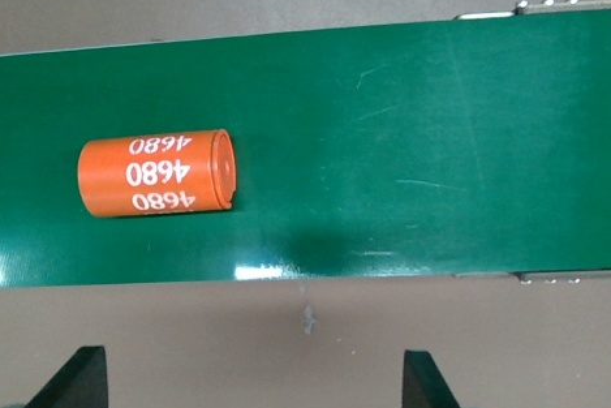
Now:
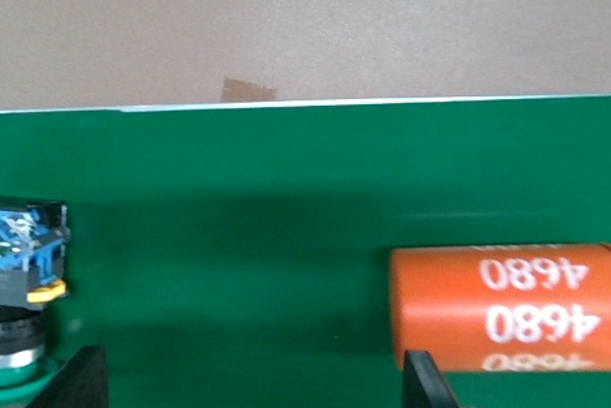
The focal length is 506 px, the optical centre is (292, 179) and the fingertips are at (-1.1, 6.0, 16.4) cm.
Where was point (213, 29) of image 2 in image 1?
[140, 1]
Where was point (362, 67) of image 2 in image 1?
[249, 26]
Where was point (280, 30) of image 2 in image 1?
[189, 1]
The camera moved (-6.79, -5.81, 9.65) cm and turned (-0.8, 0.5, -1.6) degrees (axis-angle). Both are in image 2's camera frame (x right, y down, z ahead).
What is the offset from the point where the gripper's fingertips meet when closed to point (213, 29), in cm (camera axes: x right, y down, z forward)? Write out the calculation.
Same point in image 1: (140, 1)
Lens distortion: small
With the camera's turn undone = (140, 1) rotated by (0.8, -0.5, 1.6) degrees = (140, -12)
Parallax in x = 140 − 213 = -73 px
Pixels from centre = 140 − 292 = -152 px
Depth = (focal length × move right − pixels from centre × move ahead) ÷ parallax = (506 × (-6.79) − (-152) × 9.65) ÷ (-73) = (-3435.74 − (-1466.8)) ÷ (-73) = -1968.94 ÷ (-73) = 27.0 cm
Right of the camera = (x − centre x) × depth ÷ focal length = (213 − 292) × 27.0 ÷ 506 = -4.2 cm
Down from the camera = (y − centre y) × depth ÷ focal length = (29 − 179) × 27.0 ÷ 506 = -8.0 cm
From the fingertips = (right, down, depth) − fingertips = (-4.2, -8.0, 27.0) − (-1.1, 6.0, 16.4) = (-3.1, -14.0, 10.6) cm
Would the fingertips close on that exact spot? no
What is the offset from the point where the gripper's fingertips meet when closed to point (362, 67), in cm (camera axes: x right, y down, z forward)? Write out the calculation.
Same point in image 1: (249, 26)
Lens distortion: small
With the camera's turn undone = (249, 26) rotated by (0.8, -0.5, 1.6) degrees = (249, 17)
Parallax in x = 249 − 362 = -113 px
Pixels from centre = 249 − 292 = -43 px
Depth = (focal length × move right − pixels from centre × move ahead) ÷ parallax = (506 × (-6.79) − (-43) × 9.65) ÷ (-113) = (-3435.74 − (-414.95)) ÷ (-113) = -3020.79 ÷ (-113) = 26.7 cm
Right of the camera = (x − centre x) × depth ÷ focal length = (362 − 292) × 26.7 ÷ 506 = 3.7 cm
Down from the camera = (y − centre y) × depth ÷ focal length = (67 − 179) × 26.7 ÷ 506 = -5.9 cm
From the fingertips = (right, down, depth) − fingertips = (3.7, -5.9, 26.7) − (-1.1, 6.0, 16.4) = (4.8, -11.9, 10.3) cm
Would the fingertips close on that exact spot? no
